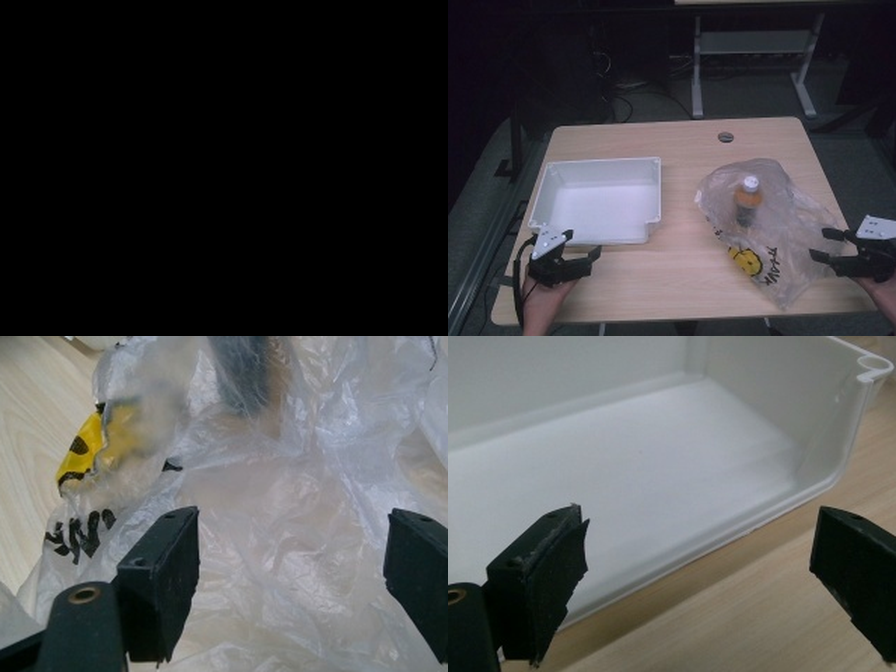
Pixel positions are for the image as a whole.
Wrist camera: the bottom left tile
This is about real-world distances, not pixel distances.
The distance separating pixel x=38, y=461 and pixel x=445, y=645 is roughly 0.287 metres.
By my estimate, pixel x=355, y=571 is 0.167 metres from the camera.
The distance from the camera to pixel x=333, y=604 comes out to 0.159 metres.
The distance separating pixel x=212, y=623 and pixel x=333, y=604 is roughly 0.062 metres.
Measured from the camera, pixel x=445, y=645 is 0.065 metres away.
As for pixel x=38, y=461 and pixel x=178, y=571, the farther away is pixel x=38, y=461.
Pixel x=212, y=623 is at a depth of 0.164 metres.
The distance from the camera to pixel x=153, y=609 comes out to 0.070 metres.
